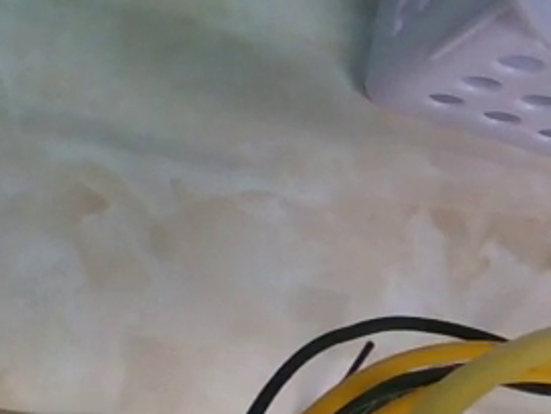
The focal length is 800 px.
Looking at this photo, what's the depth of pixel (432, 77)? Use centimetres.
18.3 centimetres.
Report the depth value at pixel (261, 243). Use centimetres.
20.1 centimetres.
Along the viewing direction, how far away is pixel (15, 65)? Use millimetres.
190 millimetres.
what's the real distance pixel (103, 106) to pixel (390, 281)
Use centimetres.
8.5 centimetres.
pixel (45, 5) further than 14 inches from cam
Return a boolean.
False
